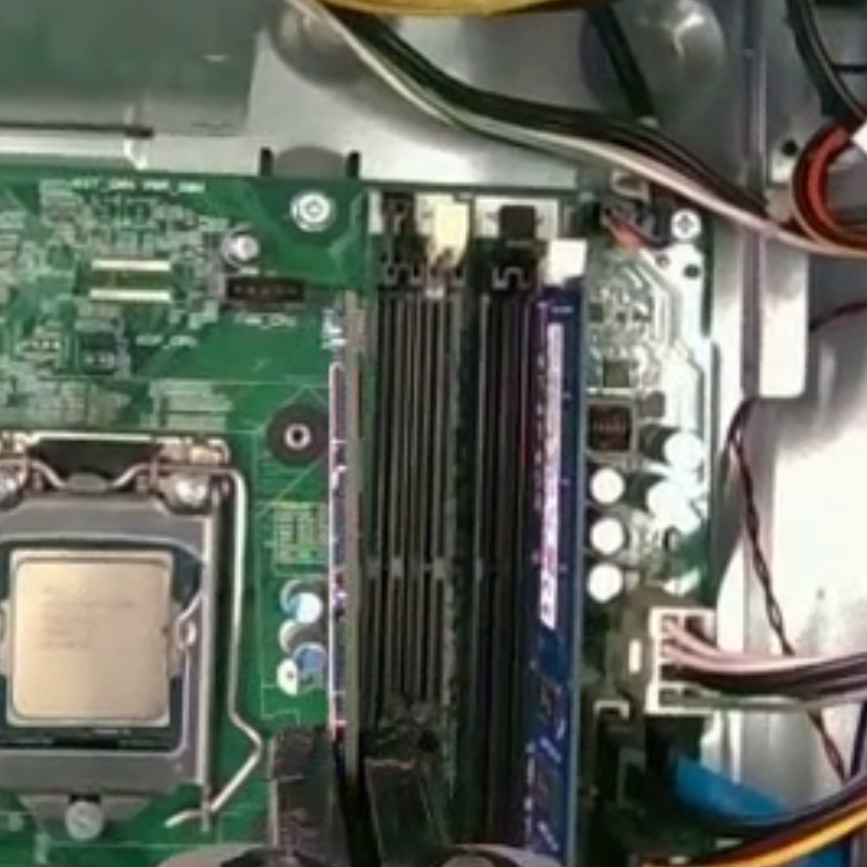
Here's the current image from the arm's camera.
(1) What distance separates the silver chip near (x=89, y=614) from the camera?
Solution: about 9.4 in
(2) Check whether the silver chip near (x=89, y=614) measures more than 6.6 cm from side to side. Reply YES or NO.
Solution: NO
